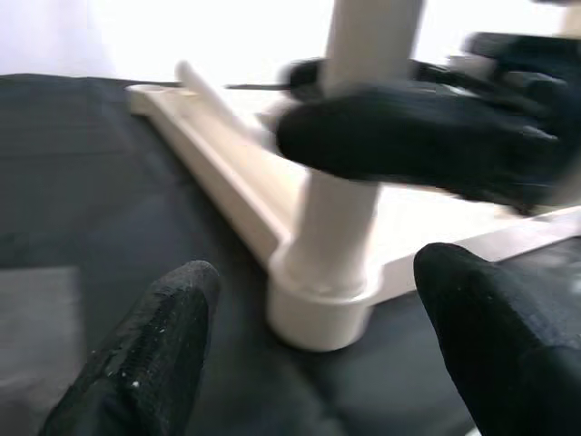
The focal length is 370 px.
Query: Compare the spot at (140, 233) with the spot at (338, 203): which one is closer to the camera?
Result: the spot at (338, 203)
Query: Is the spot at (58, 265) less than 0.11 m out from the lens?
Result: no
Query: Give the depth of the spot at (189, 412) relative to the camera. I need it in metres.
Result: around 0.075 m
